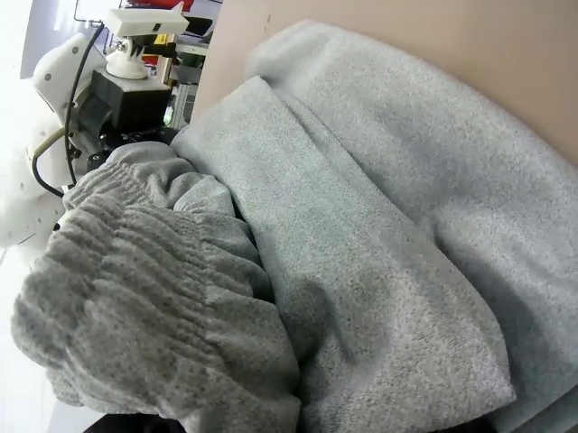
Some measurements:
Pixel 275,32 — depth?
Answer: 308 mm
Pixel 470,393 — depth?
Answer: 68 mm
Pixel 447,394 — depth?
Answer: 70 mm
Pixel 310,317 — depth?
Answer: 102 mm
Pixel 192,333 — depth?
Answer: 87 mm
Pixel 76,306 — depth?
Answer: 80 mm
